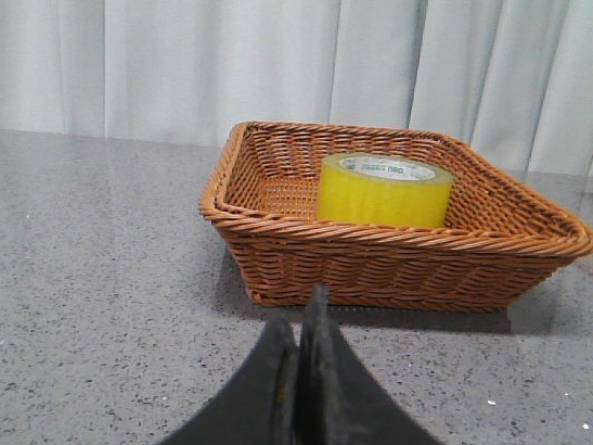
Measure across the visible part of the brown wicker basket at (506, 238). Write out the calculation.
Actual span ≈ 23.4 cm
Edge pixels: (201, 212), (582, 222)
Span in pixels = √((582 − 201)² + (222 − 212)²) = 381 px
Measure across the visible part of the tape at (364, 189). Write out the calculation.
Actual span ≈ 10.6 cm
Edge pixels: (318, 185), (449, 194)
Span in pixels = √((449 − 318)² + (194 − 185)²) = 131 px
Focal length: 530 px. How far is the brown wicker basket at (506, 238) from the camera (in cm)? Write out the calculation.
Depth = focal length × actual span / span in pixels = 530 × 23.4 / 381 = 32.6 cm
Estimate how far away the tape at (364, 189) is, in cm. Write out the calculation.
Depth = focal length × actual span / span in pixels = 530 × 10.6 / 131 = 42.9 cm
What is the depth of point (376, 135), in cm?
59.9
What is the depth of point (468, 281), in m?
0.326
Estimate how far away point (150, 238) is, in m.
0.430
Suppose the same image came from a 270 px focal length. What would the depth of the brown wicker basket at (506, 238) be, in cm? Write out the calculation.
Depth = focal length × actual span / span in pixels = 270 × 23.4 / 381 = 16.6 cm
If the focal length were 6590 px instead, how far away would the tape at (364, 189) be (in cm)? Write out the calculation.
Depth = focal length × actual span / span in pixels = 6590 × 10.6 / 131 = 533.2 cm
